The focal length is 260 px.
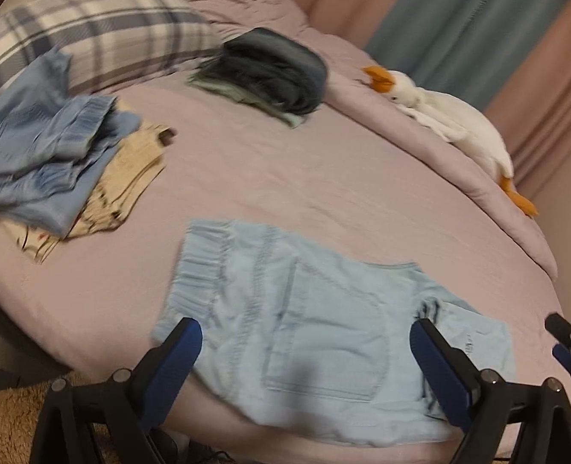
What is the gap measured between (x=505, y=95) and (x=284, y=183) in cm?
163.3

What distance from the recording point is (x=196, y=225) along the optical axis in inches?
7.25

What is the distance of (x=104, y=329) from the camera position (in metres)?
0.149

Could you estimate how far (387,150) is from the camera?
0.585m

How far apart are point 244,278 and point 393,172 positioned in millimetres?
438

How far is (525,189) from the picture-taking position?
123.9 cm

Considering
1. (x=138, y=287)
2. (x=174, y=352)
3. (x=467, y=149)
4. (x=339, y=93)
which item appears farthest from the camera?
(x=467, y=149)

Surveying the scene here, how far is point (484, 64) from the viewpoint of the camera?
91.5cm

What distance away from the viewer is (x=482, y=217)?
2.037 feet

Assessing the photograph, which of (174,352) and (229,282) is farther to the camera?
(229,282)

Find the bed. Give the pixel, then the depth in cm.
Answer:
(308, 174), 37.1 cm

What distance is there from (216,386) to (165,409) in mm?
70

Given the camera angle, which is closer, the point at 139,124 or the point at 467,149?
the point at 139,124

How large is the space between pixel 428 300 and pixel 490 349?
0.144m

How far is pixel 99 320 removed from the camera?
0.497 ft

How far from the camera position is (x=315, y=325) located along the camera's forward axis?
0.631 ft

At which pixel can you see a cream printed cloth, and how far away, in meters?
(129, 182), 0.219 meters

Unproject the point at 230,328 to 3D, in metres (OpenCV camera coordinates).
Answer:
(-0.037, 0.064, 0.163)

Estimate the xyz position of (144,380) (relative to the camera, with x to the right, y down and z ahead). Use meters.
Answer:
(-0.046, 0.046, 0.065)
